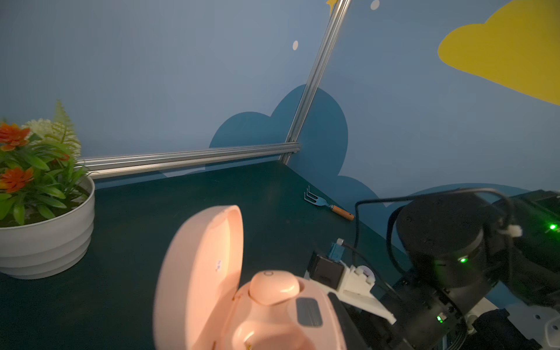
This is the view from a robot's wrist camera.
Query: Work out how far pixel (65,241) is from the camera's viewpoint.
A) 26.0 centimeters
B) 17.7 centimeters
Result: A)
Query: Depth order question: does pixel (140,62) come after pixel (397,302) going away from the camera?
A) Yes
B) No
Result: A)
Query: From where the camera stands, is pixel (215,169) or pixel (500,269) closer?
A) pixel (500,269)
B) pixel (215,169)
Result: A)
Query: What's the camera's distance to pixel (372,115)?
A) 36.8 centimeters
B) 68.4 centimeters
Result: B)
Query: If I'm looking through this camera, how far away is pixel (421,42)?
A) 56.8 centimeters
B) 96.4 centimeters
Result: A)
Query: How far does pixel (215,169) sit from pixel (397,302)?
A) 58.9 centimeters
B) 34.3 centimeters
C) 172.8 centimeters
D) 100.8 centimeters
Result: A)
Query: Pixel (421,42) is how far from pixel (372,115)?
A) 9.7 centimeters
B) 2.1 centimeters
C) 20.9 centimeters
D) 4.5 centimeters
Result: C)
